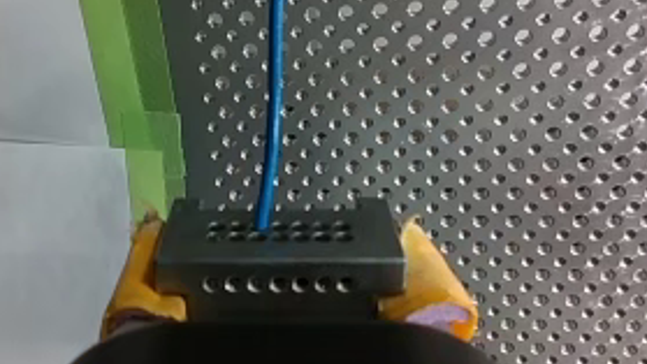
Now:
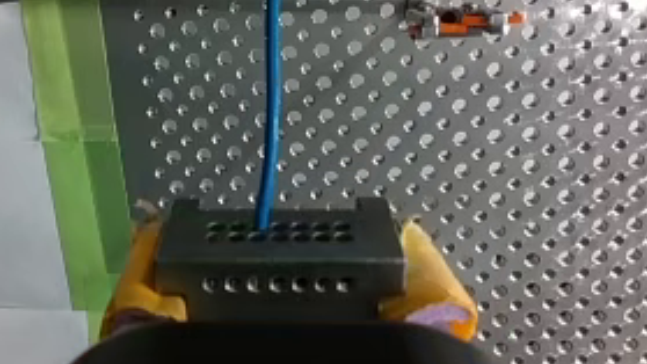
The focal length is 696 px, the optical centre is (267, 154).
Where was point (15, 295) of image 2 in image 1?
[52, 132]
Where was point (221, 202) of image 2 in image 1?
[262, 37]
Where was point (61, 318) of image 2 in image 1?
[99, 156]
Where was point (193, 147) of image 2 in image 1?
out of view
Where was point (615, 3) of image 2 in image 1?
out of view
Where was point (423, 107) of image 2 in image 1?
out of view
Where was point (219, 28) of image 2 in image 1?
out of view
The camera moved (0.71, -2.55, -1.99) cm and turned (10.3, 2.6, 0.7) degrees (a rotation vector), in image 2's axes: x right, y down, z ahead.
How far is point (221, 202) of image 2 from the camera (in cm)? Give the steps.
Same point in image 1: (262, 37)
Lens distortion: small
Corrected for the turn = (262, 37) rotated by (-10.3, -2.6, -0.7) degrees = (230, 163)
Parallax in y = 163 - 202 = -39 px
Pixels from centre = 163 - 154 = 9 px
Depth = (focal length * move down - pixels from centre * move ahead) / parallax = (696 * (-2.55) - 9 * (-1.99)) / (-39) = (-1774.8 - (-17.91)) / (-39) = -1756.89 / (-39) = 45.0 cm
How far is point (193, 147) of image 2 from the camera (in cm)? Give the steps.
Same point in image 1: out of view, so can't triangulate
Depth by eye ~ 44.3 cm
